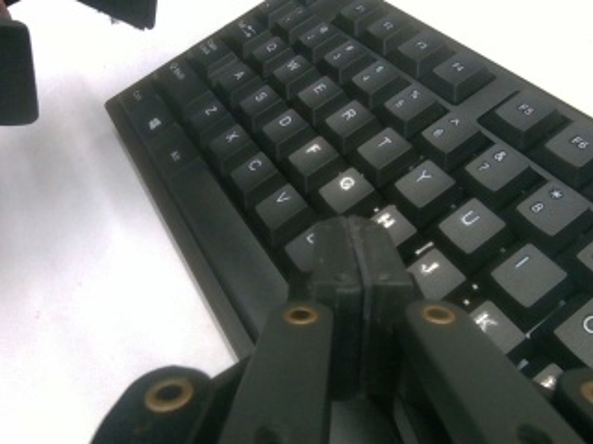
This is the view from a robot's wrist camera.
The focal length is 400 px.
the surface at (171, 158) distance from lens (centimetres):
16
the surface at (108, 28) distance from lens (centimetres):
26
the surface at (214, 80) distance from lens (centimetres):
17
